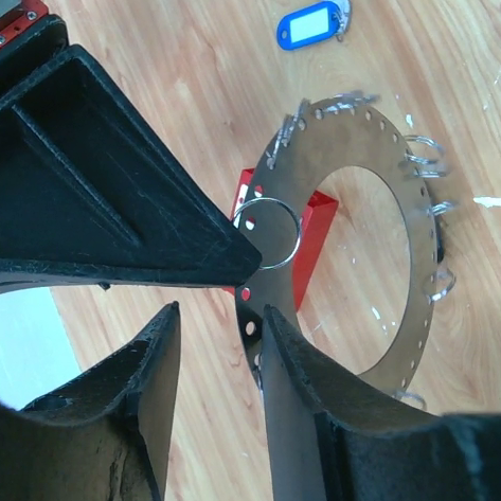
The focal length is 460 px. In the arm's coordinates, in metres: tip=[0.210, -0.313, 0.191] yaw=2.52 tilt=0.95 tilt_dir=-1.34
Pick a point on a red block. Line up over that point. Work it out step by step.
Red block: at (321, 207)
Spot straight below the gripper: (442, 224)
Offset right in the picture ≈ -0.069 m
Offset up in the picture ≈ 0.001 m
Picture right, in the arm's axes = (cos(yaw), sin(yaw)) = (cos(2.52), sin(2.52)) = (-0.813, 0.582)
Picture up, in the arm's axes = (-sin(yaw), cos(yaw)) = (-0.582, -0.813)
Move = offset right × picture right + offset up × picture up = -0.069 × (-0.813, 0.582) + 0.001 × (-0.582, -0.813) = (0.056, -0.041) m
Target = tip + move = (0.210, -0.313) + (0.056, -0.041) = (0.266, -0.354) m
Length of the move = √(0.056² + (-0.041)²) = 0.069 m
Lined up before moving (within 0.02 m)? 0.069 ≥ 0.02, so no
